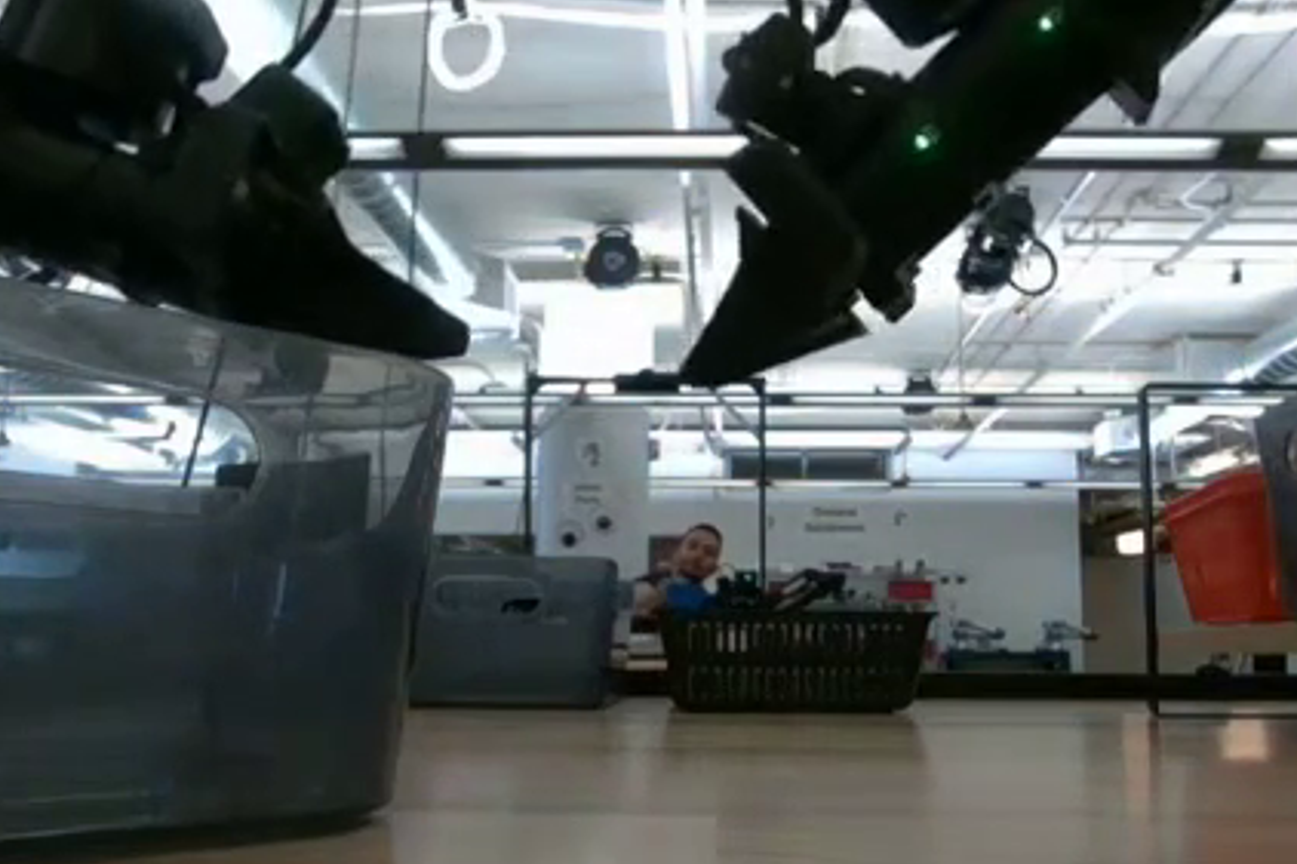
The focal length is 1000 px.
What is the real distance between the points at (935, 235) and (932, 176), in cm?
2.6
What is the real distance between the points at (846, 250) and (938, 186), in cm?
7.9
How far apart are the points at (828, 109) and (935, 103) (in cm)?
4.2
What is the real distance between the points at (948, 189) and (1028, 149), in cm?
3.5
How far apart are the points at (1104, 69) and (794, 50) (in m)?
0.116
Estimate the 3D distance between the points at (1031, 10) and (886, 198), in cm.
8.1
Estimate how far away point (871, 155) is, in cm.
39.1
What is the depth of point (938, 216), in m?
0.397
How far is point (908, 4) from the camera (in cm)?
39.3
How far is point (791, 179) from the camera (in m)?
0.336
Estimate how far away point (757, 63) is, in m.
0.385
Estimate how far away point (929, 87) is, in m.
0.382
